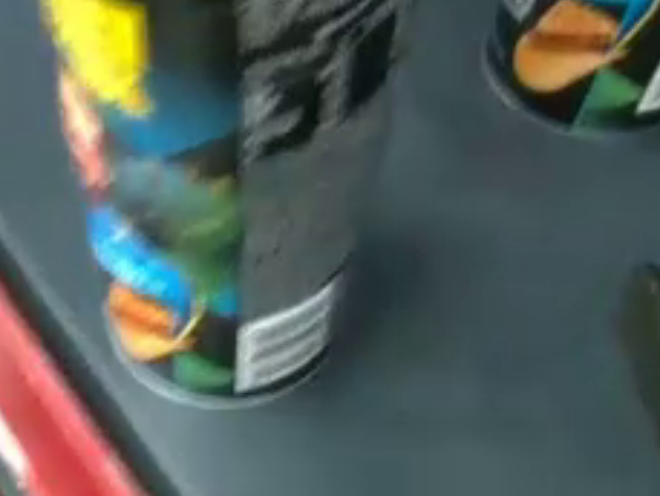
depth at point <30, 353> = 26 cm
which nearer point <485, 82> vs the red shelf lip at <70, 488> = the red shelf lip at <70, 488>
real distance the red shelf lip at <70, 488> to point <531, 136> = 18 cm
point <289, 347> camera depth = 24 cm
